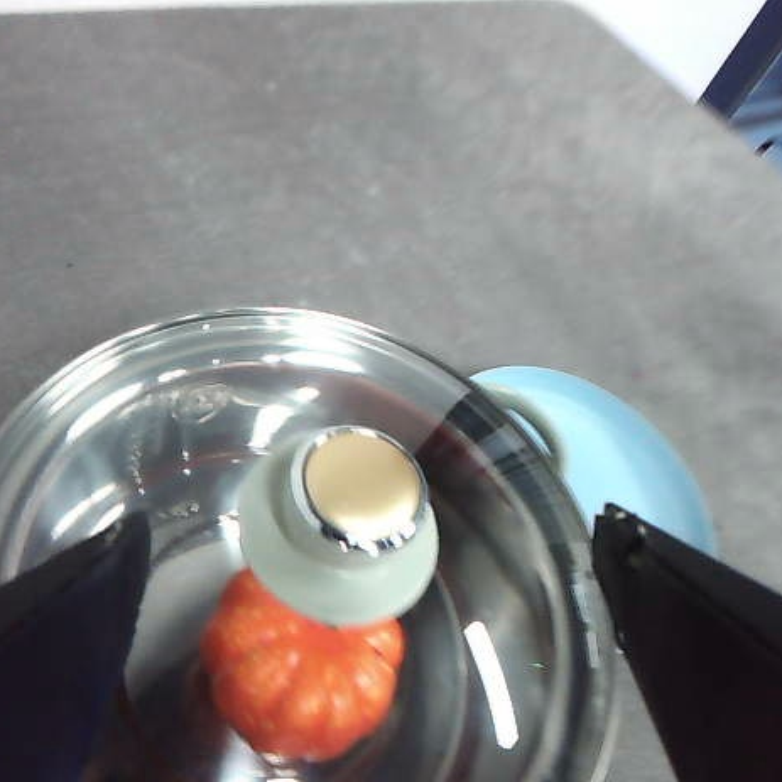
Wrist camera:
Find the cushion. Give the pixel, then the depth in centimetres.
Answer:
Cushion not found.
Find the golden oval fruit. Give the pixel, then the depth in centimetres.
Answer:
Can't see any golden oval fruit.
